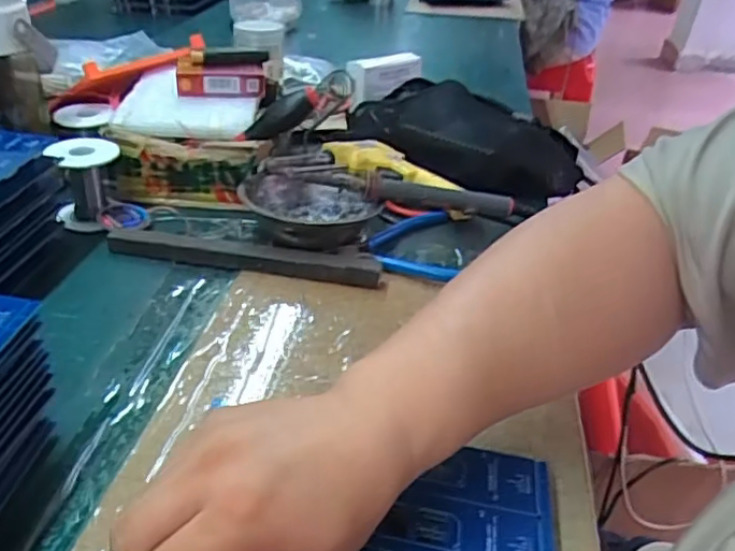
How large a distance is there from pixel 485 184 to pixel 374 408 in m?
0.43

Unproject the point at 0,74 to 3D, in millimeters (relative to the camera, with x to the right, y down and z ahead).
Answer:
(-326, -176, 565)

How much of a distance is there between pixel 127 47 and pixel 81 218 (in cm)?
57.8

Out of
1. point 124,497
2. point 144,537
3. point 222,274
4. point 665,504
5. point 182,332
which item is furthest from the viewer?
point 665,504

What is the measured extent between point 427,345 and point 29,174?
0.36 m

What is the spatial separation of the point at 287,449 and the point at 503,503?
0.465ft

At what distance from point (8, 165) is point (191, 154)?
6.78 inches

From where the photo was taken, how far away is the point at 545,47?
81.76 inches

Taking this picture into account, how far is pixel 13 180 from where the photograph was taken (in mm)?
468

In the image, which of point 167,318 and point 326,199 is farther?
point 326,199

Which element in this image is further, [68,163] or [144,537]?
[68,163]

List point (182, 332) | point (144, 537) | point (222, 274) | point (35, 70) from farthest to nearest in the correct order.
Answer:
point (35, 70) > point (222, 274) > point (182, 332) > point (144, 537)

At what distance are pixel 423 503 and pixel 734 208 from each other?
0.652 feet

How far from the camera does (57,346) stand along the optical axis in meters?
0.43

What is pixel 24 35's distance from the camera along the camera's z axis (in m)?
0.56

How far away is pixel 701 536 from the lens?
34.7 cm

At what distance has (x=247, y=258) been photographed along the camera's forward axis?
537 millimetres

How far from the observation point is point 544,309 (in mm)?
324

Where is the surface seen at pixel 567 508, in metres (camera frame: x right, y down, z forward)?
(0.109, 0.129, 0.360)

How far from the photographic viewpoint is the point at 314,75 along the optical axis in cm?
90.7

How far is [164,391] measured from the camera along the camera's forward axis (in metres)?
0.41

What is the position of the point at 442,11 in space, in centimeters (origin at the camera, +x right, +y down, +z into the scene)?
(14.7, -55.0, 147.5)
